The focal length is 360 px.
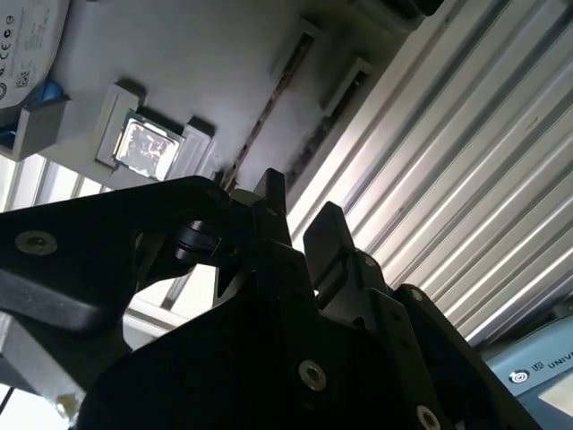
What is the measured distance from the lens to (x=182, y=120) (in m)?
0.223

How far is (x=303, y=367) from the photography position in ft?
0.207

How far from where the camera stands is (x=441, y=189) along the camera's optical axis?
10.09 inches

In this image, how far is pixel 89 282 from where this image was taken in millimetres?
66

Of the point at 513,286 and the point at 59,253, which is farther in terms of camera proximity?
the point at 513,286

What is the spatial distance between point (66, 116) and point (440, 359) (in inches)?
9.55

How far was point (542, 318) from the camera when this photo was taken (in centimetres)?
31.5

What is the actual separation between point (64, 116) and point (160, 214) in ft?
0.589

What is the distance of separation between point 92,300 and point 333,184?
206 mm

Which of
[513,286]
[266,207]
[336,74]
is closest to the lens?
[266,207]

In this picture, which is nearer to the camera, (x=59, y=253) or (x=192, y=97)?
(x=59, y=253)

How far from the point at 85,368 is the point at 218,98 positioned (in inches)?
7.28

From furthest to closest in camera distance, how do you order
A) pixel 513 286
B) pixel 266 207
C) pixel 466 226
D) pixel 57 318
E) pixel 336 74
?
1. pixel 513 286
2. pixel 466 226
3. pixel 336 74
4. pixel 266 207
5. pixel 57 318

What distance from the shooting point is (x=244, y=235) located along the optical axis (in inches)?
4.14

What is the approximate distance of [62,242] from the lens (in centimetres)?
7.1

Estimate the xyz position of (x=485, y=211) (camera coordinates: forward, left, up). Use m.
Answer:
(0.265, -0.151, 0.002)

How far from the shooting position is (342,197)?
0.849 ft

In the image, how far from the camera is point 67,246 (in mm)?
71

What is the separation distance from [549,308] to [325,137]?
0.854 ft

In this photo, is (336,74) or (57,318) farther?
(336,74)

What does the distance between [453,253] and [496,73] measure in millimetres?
136

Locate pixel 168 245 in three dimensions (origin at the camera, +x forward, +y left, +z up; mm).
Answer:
(98, 32, -9)

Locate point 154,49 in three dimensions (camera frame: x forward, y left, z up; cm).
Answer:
(20.4, 7.6, 9.6)
